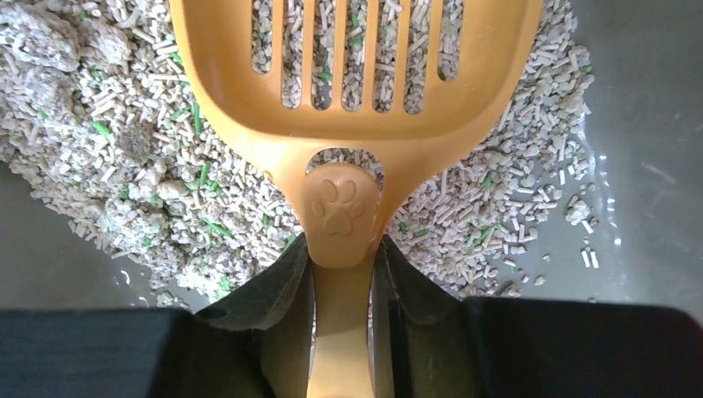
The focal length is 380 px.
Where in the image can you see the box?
(661,121)

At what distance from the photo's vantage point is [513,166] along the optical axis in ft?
0.51

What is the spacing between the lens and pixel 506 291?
178mm

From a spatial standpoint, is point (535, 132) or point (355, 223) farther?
point (535, 132)

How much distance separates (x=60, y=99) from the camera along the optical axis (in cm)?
12.0

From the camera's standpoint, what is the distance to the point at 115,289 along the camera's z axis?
0.18 m

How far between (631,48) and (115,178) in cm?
18.6

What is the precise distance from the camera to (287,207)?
15.9 cm

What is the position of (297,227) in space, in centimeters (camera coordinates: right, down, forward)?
(-2.3, 1.2, 16.1)

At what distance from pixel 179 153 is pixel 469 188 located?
0.12 meters

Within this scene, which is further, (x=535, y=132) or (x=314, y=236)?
(x=535, y=132)

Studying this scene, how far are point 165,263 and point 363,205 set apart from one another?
97 millimetres

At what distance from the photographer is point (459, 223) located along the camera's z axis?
6.42 inches

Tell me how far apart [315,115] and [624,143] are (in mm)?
117

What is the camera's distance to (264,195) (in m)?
0.16

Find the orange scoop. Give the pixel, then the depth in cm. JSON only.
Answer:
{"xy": [347, 123], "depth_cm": 14.2}

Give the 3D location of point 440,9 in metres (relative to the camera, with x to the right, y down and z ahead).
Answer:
(0.031, -0.066, 0.132)

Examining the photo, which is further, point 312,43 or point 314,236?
point 312,43

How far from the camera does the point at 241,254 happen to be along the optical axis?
16.2 cm

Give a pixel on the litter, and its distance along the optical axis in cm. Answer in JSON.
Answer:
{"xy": [105, 165], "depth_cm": 13.9}
